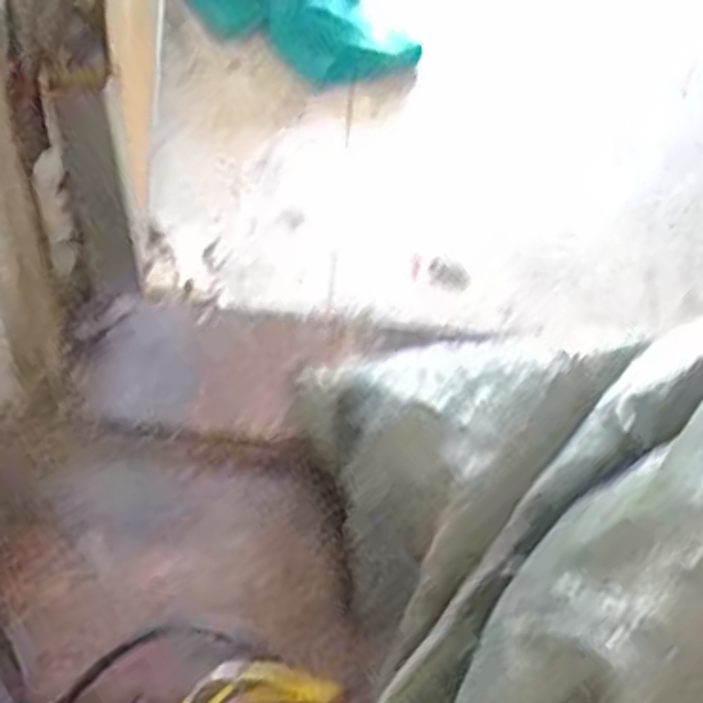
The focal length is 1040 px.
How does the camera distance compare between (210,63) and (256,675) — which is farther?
(210,63)

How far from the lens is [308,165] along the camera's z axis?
887 millimetres

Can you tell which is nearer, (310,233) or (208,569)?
(208,569)

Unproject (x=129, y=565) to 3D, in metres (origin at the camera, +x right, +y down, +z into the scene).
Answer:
(-0.134, 0.130, 0.631)

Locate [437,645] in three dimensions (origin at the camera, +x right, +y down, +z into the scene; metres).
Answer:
(0.043, 0.148, 0.530)

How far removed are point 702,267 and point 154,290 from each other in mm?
422

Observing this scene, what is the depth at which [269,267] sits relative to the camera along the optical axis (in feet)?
2.62

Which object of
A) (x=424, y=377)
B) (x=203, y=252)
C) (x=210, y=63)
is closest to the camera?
(x=424, y=377)

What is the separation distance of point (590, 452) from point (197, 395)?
0.904 ft

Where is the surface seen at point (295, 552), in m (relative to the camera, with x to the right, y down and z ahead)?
(-0.033, 0.119, 0.621)

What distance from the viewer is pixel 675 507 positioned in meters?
0.43

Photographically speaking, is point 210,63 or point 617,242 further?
point 210,63

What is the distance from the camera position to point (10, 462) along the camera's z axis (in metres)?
0.67

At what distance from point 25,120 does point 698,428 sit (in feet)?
1.29

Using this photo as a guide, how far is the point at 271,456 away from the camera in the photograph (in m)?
0.67

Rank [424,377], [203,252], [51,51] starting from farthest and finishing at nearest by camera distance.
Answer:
1. [203,252]
2. [424,377]
3. [51,51]

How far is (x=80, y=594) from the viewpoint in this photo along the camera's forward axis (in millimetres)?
618

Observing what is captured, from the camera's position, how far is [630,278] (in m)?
0.80

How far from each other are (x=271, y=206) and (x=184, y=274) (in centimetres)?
11.9

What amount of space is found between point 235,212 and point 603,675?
51.9 centimetres

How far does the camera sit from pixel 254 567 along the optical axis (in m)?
0.62

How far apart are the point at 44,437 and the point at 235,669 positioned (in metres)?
0.21

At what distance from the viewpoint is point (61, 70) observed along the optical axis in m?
0.56
